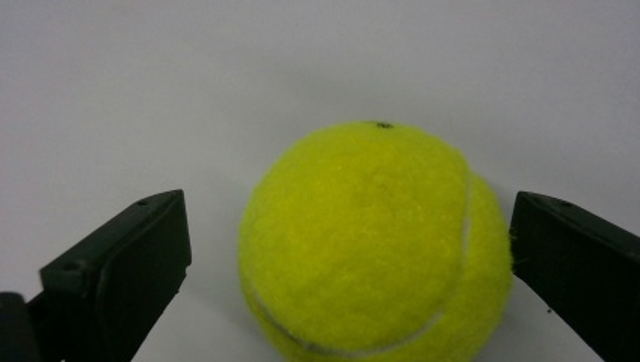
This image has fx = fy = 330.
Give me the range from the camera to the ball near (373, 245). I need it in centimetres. about 5.5 cm
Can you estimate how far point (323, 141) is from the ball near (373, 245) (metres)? about 0.026 m
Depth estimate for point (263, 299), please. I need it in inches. about 2.5 in
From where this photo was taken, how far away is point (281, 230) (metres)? about 0.061 m
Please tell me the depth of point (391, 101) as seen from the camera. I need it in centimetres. about 14.0 cm
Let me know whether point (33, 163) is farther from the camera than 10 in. no
